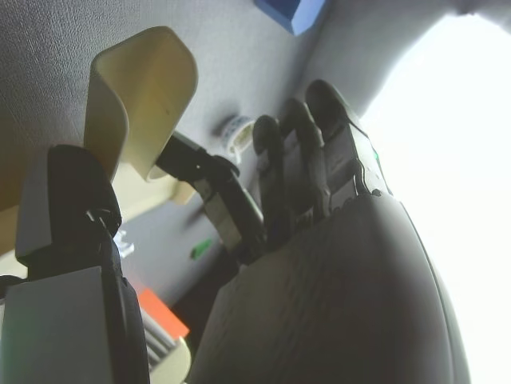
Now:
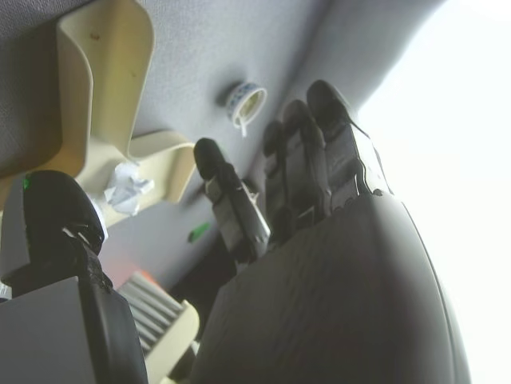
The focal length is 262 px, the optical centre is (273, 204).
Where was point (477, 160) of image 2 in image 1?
[459, 181]
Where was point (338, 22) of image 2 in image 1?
[324, 58]
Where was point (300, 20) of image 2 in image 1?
[288, 59]
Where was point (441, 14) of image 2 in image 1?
[414, 52]
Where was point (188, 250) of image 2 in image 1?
[190, 267]
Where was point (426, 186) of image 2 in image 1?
[415, 204]
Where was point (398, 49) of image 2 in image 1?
[378, 82]
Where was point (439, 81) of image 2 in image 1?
[418, 110]
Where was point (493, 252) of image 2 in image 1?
[484, 268]
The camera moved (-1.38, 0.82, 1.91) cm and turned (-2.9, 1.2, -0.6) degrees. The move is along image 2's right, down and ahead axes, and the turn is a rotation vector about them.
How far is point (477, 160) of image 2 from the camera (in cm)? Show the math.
In image 1: (459, 181)
Lens distortion: small
Without the rotation = (459, 181) rotated by (2.9, -1.2, 0.6) degrees = (452, 170)
Shift in x = 452 - 477 = -25 px
Pixels from centre = 452 - 273 = 179 px
Depth = (focal length · move right - pixels from centre · move ahead) / shift = (262 · (-1.38) - 179 · 1.91) / (-25) = (-361.56 - 341.89) / (-25) = -703.45 / (-25) = 28.1 cm
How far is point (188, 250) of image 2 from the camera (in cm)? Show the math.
In image 1: (190, 267)
Lens distortion: small
Without the rotation = (190, 267) rotated by (2.9, -1.2, 0.6) degrees = (184, 253)
Shift in x = 184 - 188 = -4 px, too small to triangulate
Estimated depth ≈ 56.0 cm
